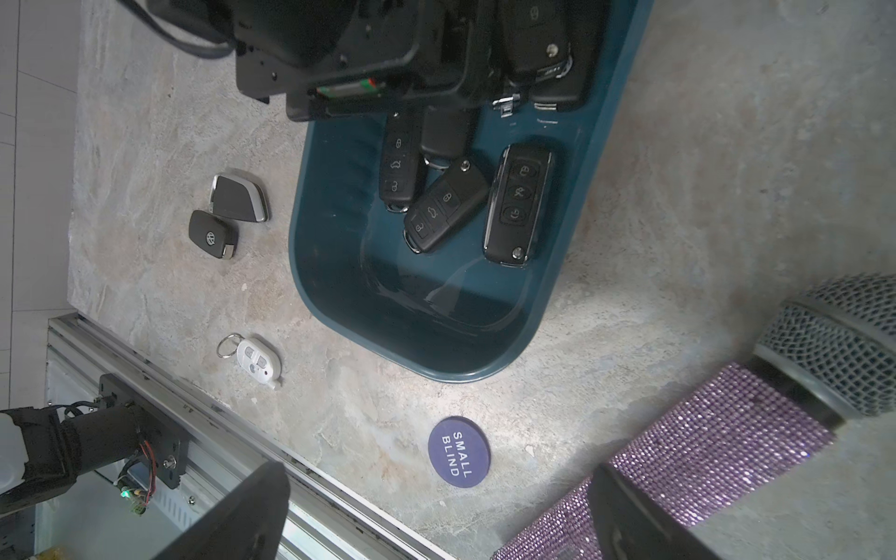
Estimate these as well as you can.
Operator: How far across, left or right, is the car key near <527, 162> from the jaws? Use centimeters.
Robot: About 5.3 centimeters right.
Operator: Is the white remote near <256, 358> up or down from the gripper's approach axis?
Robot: The gripper should go down.
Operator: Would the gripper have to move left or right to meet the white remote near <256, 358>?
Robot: Pretty sure it's left.
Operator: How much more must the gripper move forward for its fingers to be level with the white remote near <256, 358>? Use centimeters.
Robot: It's 18.9 centimeters.
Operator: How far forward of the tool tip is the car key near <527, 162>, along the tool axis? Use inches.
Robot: 5.4 inches more.
